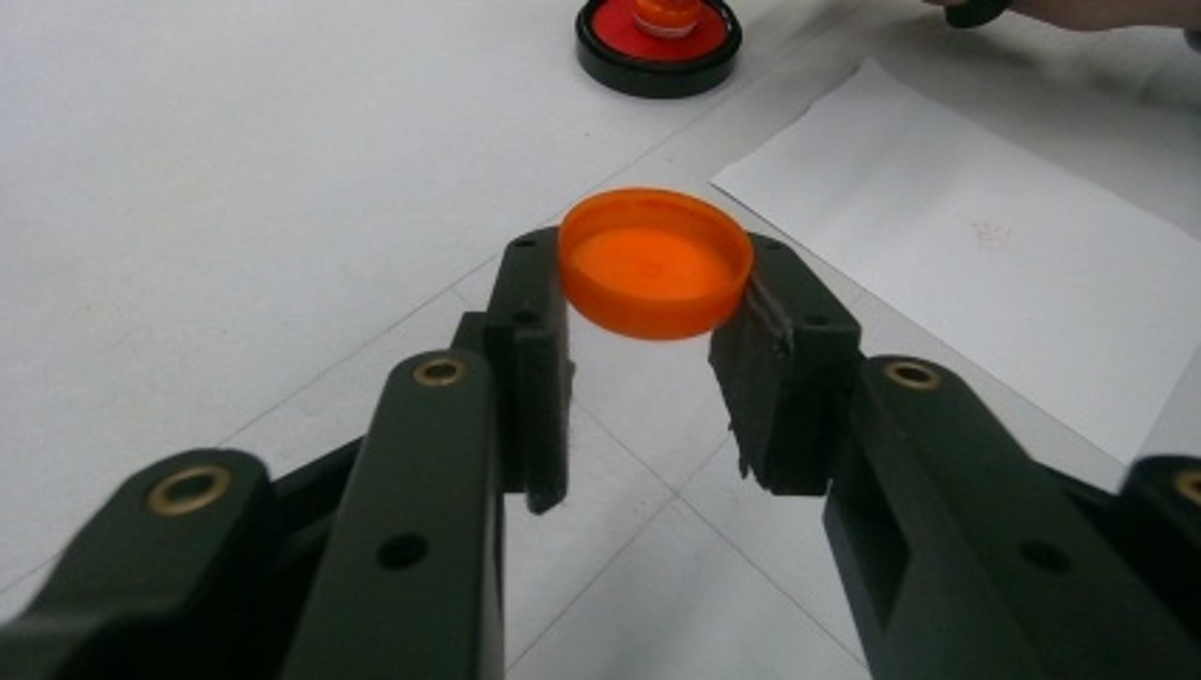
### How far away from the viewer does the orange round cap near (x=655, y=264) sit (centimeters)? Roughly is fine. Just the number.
11

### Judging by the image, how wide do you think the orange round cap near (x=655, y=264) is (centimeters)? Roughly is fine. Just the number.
3

